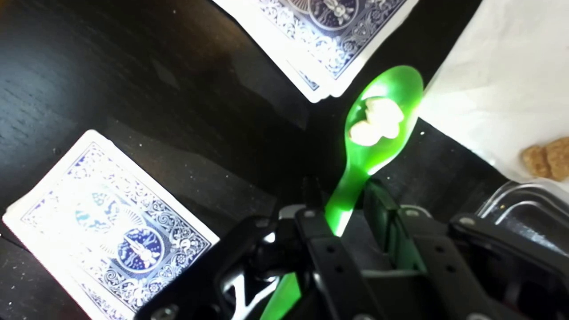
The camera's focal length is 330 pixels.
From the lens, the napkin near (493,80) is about 6.7 inches away.
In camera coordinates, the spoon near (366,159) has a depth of 6.3 inches.
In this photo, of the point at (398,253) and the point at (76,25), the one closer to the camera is the point at (398,253).
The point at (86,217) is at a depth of 6.6 inches.
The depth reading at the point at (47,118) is 6.4 inches.
